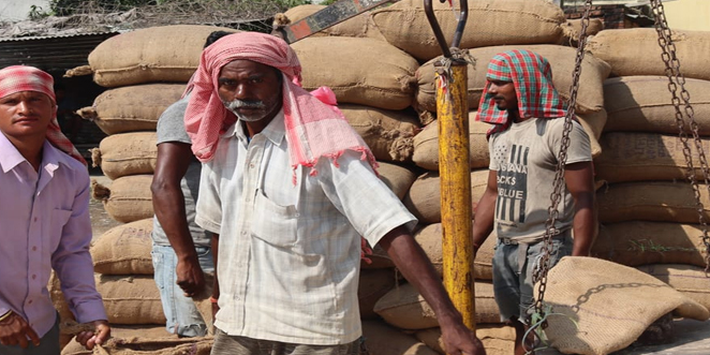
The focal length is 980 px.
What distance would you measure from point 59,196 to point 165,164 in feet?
2.09

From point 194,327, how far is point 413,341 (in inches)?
60.7

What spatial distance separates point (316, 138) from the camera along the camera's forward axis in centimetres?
279

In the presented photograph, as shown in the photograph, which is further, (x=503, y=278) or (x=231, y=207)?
(x=503, y=278)

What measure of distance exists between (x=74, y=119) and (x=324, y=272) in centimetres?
1567

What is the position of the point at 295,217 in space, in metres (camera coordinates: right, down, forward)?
(-0.17, 0.11, 2.82)

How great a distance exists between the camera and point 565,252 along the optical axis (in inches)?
175

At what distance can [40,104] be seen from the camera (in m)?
3.14

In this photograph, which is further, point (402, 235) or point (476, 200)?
point (476, 200)

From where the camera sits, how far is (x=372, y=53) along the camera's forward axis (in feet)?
17.2

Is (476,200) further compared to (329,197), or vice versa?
(476,200)

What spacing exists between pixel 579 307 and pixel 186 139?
1.62 m

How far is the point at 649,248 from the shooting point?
534cm

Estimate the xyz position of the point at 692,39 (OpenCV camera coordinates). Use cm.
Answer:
(190, -78, 566)

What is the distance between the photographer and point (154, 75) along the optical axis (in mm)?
5542

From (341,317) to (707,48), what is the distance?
361cm

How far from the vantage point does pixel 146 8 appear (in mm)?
16584

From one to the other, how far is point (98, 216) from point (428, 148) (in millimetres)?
7671

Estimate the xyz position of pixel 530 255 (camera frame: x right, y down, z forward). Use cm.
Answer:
(78, 35, 439)

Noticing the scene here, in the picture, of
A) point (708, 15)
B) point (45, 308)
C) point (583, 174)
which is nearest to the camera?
point (45, 308)

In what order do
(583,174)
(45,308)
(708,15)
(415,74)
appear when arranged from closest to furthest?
(45,308)
(583,174)
(415,74)
(708,15)

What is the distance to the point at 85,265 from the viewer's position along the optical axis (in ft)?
11.1

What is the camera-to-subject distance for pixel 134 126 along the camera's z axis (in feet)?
18.3
